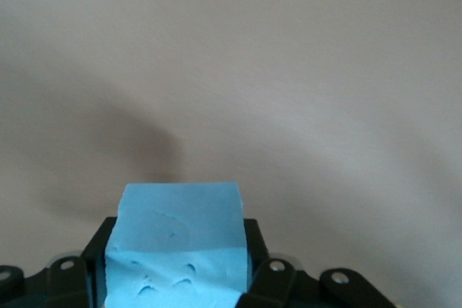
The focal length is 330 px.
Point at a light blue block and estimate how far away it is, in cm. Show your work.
Position in the image: (176, 255)
Endpoints: (106, 253), (247, 253)
Apparent size = 247 - 106 = 141 px
Real size ≈ 5.5 cm
Distance = focal length × real size / apparent size = 330 × 5.5 / 141 = 12.9 cm
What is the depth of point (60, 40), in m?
0.21
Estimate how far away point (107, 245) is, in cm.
13.3
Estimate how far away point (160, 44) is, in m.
0.22
